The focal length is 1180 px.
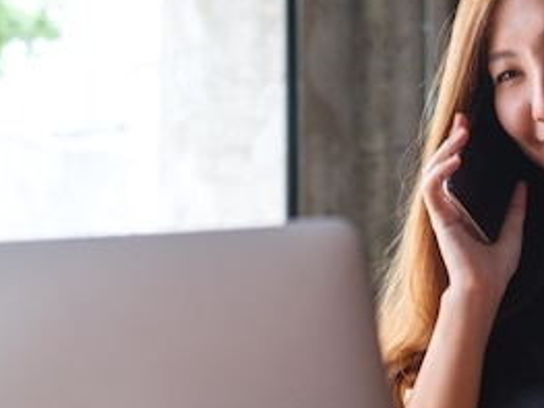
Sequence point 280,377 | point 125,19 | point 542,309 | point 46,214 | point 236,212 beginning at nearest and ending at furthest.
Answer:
point 280,377 < point 542,309 < point 236,212 < point 125,19 < point 46,214

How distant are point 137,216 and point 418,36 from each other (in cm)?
147

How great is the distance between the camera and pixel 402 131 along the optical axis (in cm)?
333

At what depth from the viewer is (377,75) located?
333 centimetres

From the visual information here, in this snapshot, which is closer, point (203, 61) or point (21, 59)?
point (203, 61)

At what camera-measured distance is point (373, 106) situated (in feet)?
10.9

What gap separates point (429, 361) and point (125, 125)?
345 centimetres

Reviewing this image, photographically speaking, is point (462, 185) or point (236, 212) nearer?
point (462, 185)

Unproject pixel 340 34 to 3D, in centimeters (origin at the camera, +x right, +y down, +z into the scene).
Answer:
(19, -47, 332)

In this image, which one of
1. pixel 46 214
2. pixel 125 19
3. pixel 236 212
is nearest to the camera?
pixel 236 212

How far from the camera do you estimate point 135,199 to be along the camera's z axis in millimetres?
4712

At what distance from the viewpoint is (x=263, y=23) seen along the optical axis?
3184 mm

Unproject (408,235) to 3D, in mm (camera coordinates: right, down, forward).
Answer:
(175, 40, 1508)

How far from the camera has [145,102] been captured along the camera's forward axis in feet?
13.9

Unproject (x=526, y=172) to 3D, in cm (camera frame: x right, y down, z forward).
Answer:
(33, -4, 154)

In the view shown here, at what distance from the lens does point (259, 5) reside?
320 cm

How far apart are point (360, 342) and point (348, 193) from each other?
2671 millimetres

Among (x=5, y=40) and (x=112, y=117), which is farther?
(x=5, y=40)

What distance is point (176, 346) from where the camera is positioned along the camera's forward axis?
2.32 feet

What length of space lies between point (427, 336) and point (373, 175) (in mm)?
1829

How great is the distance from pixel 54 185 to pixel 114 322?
18.4ft

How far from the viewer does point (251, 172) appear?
124 inches

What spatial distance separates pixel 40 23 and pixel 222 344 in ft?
20.0
